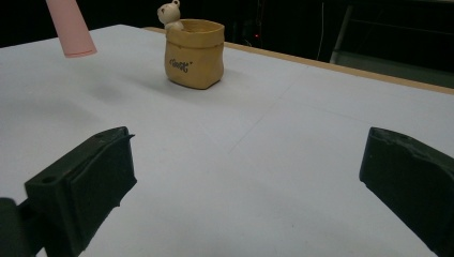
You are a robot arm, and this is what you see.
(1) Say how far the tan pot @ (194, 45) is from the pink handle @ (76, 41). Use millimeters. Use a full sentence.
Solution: Between the tan pot @ (194, 45) and the pink handle @ (76, 41), the distance is 126 mm.
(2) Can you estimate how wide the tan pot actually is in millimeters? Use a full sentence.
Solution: The true width of the tan pot is 77 mm.
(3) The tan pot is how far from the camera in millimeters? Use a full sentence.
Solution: The distance from the camera to the tan pot is 288 mm.
